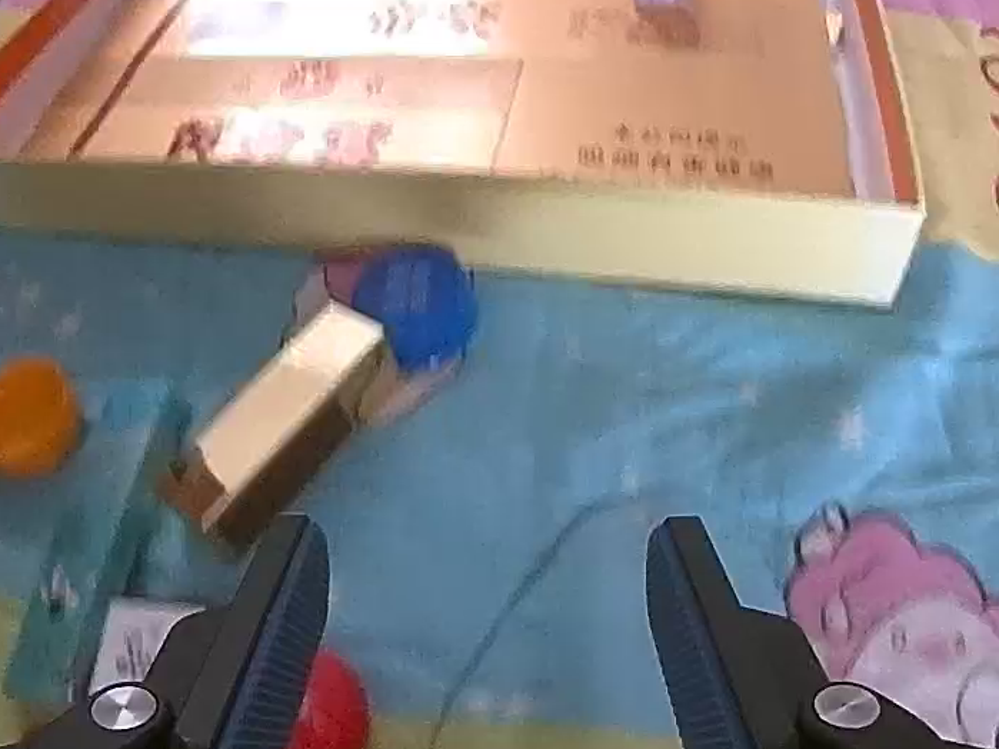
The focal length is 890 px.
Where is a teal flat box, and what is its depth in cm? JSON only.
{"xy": [97, 546], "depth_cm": 17.2}
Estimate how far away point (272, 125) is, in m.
0.274
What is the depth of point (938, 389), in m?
0.189
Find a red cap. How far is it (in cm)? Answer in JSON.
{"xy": [329, 713], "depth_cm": 14.5}
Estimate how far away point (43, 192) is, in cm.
23.7
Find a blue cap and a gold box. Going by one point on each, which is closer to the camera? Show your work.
Blue cap: at (422, 303), depth ≈ 20.3 cm
Gold box: at (290, 425), depth ≈ 18.2 cm
Comparison: 18.2 < 20.3
Answer: gold box
